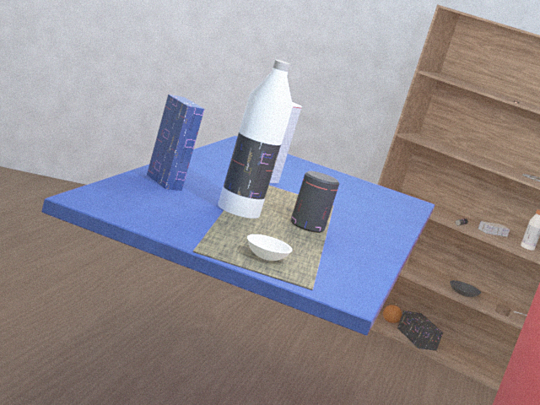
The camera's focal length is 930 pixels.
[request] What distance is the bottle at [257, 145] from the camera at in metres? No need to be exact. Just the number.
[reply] 1.8
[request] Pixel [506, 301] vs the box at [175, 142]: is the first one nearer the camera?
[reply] No
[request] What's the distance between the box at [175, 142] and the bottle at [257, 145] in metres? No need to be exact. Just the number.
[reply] 0.2
